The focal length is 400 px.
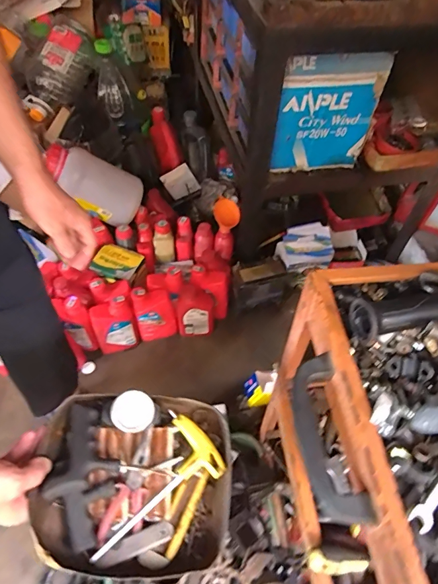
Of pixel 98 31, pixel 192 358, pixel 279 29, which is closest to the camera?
pixel 279 29

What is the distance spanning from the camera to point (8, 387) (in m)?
1.241

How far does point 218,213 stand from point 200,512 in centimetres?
91.5

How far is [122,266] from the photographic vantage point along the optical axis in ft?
3.989

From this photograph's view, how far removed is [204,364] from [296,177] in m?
0.654

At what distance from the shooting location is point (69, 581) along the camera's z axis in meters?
0.902

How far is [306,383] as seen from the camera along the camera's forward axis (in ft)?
1.290

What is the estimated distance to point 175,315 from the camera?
1.237 m

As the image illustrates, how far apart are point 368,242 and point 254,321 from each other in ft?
1.633

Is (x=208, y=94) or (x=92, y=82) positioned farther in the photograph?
(x=92, y=82)

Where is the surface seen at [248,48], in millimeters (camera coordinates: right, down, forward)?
(69, -560, 926)

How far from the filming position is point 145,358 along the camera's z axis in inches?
50.93

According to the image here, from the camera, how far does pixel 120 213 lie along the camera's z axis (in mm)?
1260

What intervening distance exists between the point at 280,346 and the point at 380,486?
1.023m

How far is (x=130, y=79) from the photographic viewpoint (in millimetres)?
1563

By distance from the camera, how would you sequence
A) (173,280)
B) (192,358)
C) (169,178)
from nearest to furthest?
(173,280)
(192,358)
(169,178)

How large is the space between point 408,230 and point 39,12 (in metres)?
1.610

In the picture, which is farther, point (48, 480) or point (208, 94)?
point (208, 94)

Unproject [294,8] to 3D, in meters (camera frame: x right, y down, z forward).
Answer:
(0.137, -0.508, 0.721)

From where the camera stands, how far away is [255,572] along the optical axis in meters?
0.696

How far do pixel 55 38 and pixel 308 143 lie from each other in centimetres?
93.7

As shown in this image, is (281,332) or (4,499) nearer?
(4,499)

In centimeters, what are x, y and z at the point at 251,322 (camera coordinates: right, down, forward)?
(11.3, 10.7, 137.6)
